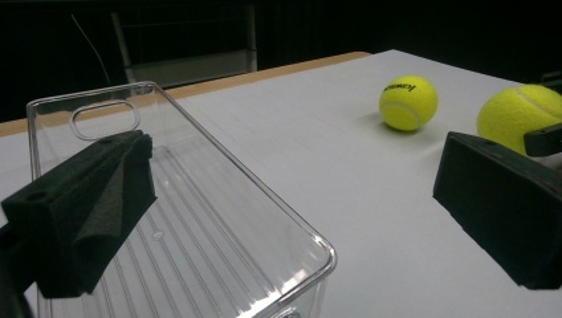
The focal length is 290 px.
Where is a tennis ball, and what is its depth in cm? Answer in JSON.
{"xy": [408, 101], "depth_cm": 32.0}
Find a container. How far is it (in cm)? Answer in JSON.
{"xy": [223, 256], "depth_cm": 19.5}
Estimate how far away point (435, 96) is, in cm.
32.8
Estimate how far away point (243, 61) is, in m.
1.790
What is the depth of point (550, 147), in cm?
22.5
